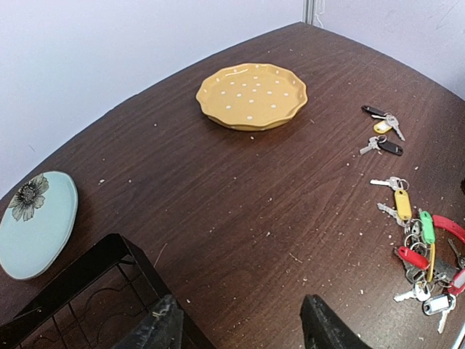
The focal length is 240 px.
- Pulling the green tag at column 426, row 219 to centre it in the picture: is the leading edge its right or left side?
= left
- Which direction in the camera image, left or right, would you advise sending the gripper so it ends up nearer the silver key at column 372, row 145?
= right
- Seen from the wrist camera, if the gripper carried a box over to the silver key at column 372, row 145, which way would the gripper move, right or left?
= right
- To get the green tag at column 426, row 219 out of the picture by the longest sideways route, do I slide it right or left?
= left
